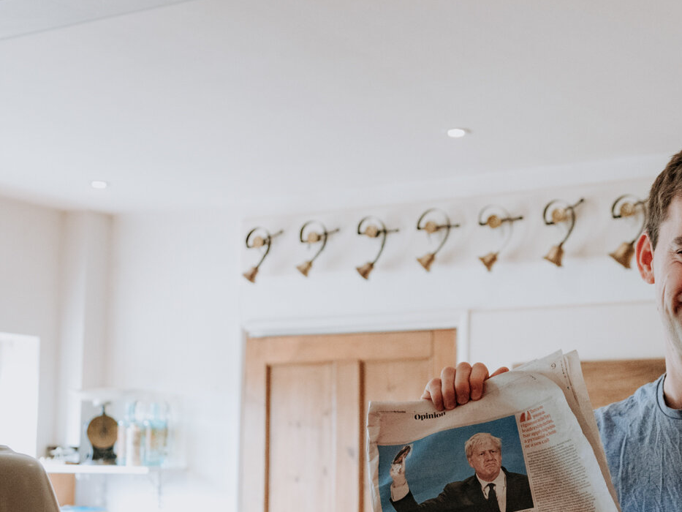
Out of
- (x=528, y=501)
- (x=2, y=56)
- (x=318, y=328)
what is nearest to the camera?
(x=528, y=501)

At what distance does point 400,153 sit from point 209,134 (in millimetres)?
662

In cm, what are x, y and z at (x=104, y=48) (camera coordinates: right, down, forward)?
(-61, -54, 299)

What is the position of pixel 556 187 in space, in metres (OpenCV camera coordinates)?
(0.80, -0.25, 3.90)

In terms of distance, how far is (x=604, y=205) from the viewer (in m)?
3.79

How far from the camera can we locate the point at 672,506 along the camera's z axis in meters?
1.17

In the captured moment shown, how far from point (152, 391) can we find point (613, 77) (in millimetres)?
2642

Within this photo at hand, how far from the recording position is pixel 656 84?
3032 mm

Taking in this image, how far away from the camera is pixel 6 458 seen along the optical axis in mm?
1555

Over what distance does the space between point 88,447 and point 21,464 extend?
3.29 metres

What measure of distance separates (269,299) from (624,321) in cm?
157

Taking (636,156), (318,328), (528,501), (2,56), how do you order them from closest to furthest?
(528,501) → (2,56) → (636,156) → (318,328)

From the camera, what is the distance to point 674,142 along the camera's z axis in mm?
3592

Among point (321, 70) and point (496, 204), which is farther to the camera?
point (496, 204)

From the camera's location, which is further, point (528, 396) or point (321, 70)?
point (321, 70)

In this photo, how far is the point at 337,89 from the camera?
323 cm

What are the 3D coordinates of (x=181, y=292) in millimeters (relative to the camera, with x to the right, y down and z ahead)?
(-681, 170, 4826)

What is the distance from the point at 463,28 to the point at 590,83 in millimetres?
527

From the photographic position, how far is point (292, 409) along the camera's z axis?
175 inches

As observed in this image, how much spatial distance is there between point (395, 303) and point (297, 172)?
626 mm

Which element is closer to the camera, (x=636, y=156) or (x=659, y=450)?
(x=659, y=450)

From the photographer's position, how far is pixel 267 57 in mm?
2997

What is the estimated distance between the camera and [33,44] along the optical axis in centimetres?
298
